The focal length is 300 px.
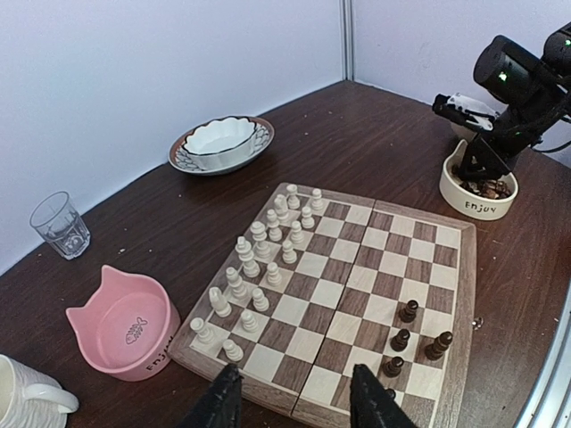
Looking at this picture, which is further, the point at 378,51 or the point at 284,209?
the point at 378,51

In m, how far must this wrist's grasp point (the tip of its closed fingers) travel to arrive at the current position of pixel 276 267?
0.213

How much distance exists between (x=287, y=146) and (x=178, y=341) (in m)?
0.412

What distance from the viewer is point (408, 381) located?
229 millimetres

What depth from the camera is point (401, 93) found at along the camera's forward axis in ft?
2.571

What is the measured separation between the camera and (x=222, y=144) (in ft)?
1.876

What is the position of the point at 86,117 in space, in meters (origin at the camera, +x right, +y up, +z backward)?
(-0.383, 0.196, -0.443)

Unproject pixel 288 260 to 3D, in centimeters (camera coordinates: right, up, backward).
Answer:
(-0.6, -4.3, -33.7)

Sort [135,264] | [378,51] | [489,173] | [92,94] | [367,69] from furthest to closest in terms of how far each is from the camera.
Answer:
[367,69], [378,51], [92,94], [135,264], [489,173]

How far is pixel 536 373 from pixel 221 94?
73.8 cm

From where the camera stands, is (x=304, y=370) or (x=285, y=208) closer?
(x=304, y=370)

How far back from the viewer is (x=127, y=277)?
0.326 metres

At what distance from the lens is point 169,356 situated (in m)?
0.275

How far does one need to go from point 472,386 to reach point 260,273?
261mm

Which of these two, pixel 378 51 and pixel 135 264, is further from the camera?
pixel 378 51

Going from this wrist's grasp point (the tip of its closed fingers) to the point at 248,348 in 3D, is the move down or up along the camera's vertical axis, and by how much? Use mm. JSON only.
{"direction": "down", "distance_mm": 67}

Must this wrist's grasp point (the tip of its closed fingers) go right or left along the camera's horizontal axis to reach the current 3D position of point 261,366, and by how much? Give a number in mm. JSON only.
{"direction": "left", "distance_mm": 31}

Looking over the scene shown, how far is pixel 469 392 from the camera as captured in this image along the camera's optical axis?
228mm

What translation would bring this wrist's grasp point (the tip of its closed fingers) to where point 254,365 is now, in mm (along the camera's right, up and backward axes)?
(-37, -79, -164)

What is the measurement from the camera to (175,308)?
0.320 meters

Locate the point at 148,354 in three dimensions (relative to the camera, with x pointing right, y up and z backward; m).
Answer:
(-0.143, -0.130, -0.254)

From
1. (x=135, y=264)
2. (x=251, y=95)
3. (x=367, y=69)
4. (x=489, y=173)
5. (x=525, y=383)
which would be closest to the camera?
(x=525, y=383)

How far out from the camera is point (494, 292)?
0.301m

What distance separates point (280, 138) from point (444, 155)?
325mm

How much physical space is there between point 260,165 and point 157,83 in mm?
273

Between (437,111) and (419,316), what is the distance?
11.21 inches

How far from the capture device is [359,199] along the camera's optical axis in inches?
15.83
